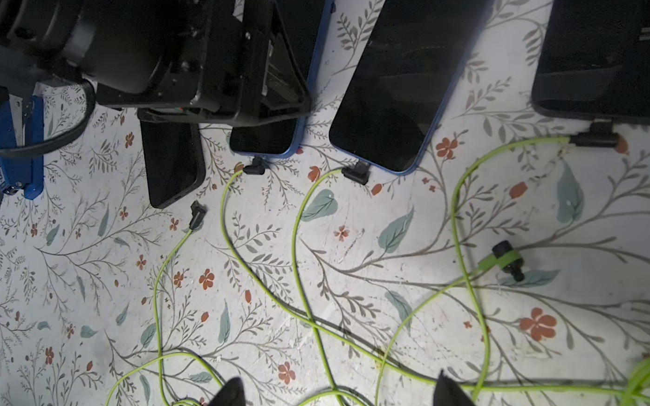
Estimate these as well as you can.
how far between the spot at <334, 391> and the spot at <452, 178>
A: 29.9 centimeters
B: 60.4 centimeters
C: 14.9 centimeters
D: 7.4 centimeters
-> C
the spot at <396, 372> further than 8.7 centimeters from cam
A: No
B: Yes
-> B
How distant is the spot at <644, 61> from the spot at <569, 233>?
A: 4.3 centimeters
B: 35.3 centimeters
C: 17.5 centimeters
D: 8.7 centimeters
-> D
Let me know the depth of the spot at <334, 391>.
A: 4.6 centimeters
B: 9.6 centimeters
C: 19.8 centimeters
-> C
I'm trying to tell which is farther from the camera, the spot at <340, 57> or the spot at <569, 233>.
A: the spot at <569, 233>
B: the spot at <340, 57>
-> B
